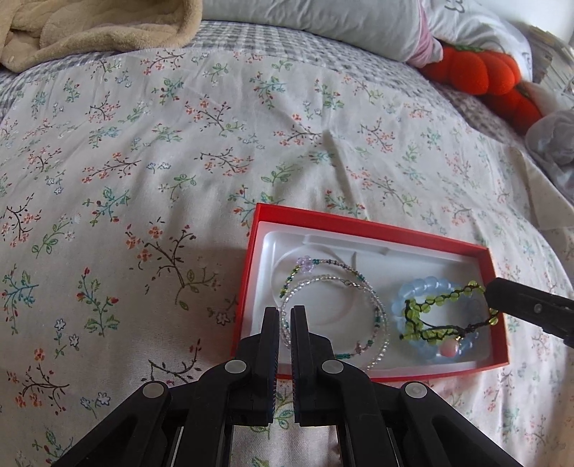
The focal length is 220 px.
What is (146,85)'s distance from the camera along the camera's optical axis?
0.272 meters

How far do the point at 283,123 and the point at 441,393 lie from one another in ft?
1.063

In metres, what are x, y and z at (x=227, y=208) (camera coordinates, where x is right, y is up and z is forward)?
(-0.048, 0.026, 0.206)

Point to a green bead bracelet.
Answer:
(441, 319)

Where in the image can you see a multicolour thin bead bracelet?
[324,262]

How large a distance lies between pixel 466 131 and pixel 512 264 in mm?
258

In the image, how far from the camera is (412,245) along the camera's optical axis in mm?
166

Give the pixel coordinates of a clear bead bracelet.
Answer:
[377,305]

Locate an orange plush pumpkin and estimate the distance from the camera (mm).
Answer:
[481, 75], 460 mm

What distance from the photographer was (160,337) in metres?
0.145

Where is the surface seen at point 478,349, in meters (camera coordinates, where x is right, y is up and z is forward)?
(0.130, -0.073, 0.136)

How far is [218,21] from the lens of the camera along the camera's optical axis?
44.8 cm

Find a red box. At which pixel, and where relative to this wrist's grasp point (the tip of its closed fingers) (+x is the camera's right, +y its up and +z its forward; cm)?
(362, 224), offset (4.6, 4.5, 2.5)

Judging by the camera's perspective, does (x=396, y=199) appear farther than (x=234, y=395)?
Yes

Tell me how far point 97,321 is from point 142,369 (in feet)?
0.154

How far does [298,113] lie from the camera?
0.999 feet

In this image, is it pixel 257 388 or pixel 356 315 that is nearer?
pixel 257 388

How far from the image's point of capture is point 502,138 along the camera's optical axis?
413 millimetres

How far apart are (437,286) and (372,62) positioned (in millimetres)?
513

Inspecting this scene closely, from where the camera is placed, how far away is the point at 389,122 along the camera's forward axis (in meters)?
0.330

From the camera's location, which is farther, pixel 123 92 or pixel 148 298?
pixel 123 92

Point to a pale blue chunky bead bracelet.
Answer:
[400, 306]

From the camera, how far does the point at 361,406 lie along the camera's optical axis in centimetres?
5.8
